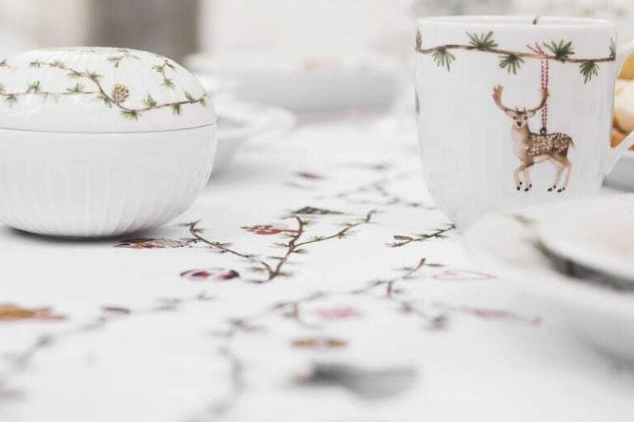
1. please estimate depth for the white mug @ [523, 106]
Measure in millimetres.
About 659 millimetres
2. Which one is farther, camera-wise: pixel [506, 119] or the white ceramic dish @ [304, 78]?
The white ceramic dish @ [304, 78]
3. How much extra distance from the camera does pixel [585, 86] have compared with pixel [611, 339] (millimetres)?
About 140 millimetres
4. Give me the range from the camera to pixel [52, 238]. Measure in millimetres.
About 675 millimetres
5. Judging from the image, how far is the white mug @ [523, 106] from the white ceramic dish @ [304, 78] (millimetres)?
About 448 millimetres
